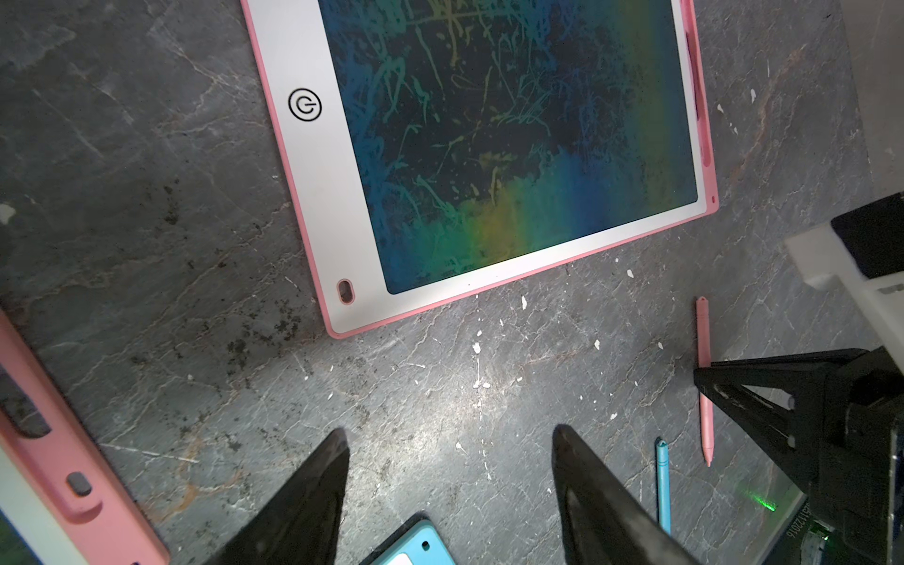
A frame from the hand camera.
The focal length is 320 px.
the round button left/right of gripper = left
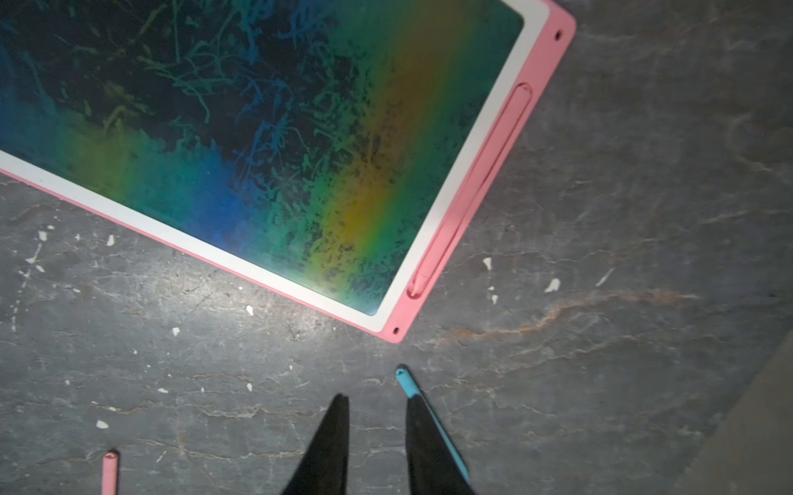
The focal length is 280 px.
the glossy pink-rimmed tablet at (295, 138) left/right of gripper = left
